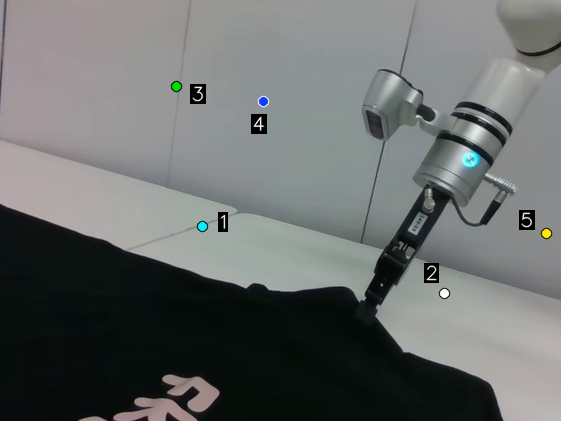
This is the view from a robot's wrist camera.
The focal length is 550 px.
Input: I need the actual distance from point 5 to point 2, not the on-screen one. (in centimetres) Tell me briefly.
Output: Looks like 20 cm.
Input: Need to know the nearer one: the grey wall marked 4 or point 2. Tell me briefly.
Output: It looks like point 2 is nearer.
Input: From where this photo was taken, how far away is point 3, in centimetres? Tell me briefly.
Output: 91 cm from the camera.
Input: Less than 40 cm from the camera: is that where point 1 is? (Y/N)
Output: N
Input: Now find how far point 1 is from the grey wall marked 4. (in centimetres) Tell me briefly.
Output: Straight line: 23 cm.
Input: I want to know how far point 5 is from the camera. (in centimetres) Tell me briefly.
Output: About 77 cm from the camera.
